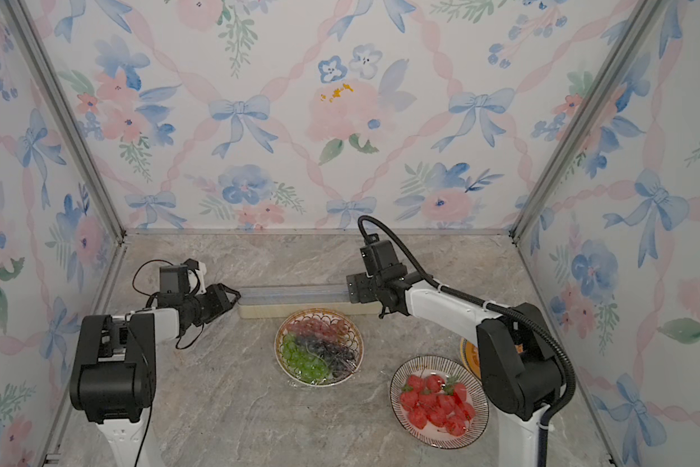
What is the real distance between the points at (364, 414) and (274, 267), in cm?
45.7
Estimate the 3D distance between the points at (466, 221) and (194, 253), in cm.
80.5
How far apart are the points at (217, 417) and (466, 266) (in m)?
0.766
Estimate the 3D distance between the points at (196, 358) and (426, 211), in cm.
76.0
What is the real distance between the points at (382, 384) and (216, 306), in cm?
41.1
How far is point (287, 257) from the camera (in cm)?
118.2
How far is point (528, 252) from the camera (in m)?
1.234
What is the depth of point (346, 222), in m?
1.254
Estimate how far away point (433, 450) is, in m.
0.840
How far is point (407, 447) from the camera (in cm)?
85.4
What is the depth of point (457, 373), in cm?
93.0
